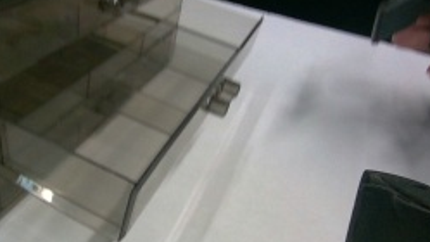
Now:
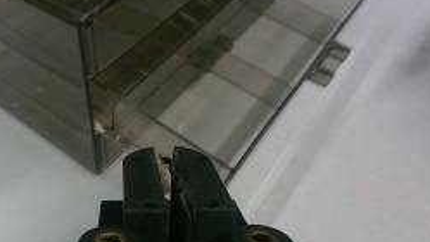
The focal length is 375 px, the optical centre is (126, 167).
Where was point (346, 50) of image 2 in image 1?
[234, 86]
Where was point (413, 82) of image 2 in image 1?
[299, 124]
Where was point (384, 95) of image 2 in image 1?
[277, 136]
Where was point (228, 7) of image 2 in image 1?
[124, 55]
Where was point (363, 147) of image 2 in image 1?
[268, 180]
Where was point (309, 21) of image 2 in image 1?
[202, 79]
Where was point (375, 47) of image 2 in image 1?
[262, 98]
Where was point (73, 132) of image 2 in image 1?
out of view
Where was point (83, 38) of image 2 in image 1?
out of view
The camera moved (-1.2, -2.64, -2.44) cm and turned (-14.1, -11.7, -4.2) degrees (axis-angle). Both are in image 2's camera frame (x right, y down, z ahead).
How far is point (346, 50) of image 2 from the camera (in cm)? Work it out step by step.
Same point in image 1: (234, 86)
Lens distortion: small
With the camera's turn undone = (234, 86) rotated by (14.1, 11.7, 4.2) degrees = (350, -18)
Shift in y = -18 − 50 = -68 px
Pixels from centre = -18 − 167 = -185 px
Depth = (focal length × move down − pixels from centre × move ahead) ÷ shift = (375 × (-2.64) − (-185) × (-2.44)) ÷ (-68) = (-990 − 451.4) ÷ (-68) = -1441.4 ÷ (-68) = 21.2 cm
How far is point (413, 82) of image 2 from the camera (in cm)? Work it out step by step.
Same point in image 1: (299, 124)
Lens distortion: too large to triangulate
Depth ≈ 26.8 cm
